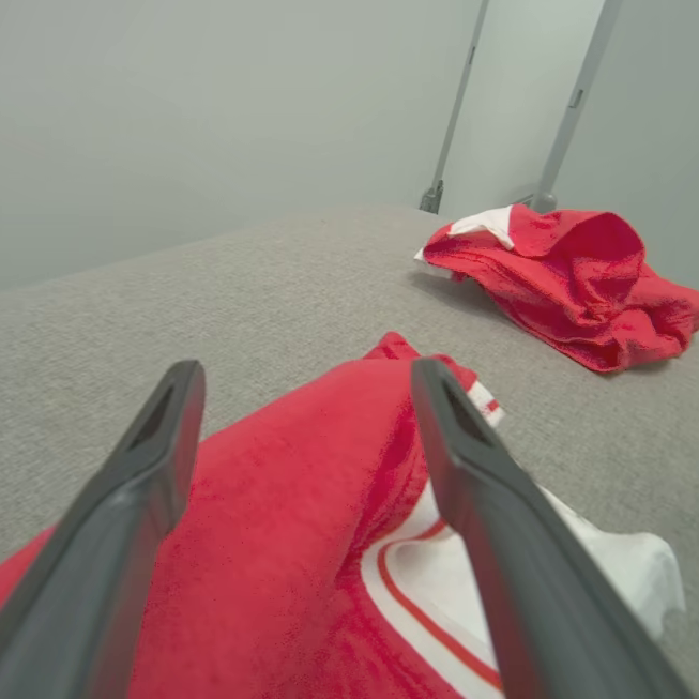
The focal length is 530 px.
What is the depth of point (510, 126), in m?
1.11
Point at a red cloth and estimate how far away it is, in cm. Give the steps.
Location: (573, 285)
Opposite edges: (492, 217), (683, 349)
Apparent span = sqrt((683 - 492)^2 + (349 - 217)^2) = 232 px
Actual span ≈ 14.3 cm
Distance from the camera = focal length * actual span / apparent span = 530 * 14.3 / 232 = 32.7 cm
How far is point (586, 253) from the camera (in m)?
0.31
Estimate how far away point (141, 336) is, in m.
0.25
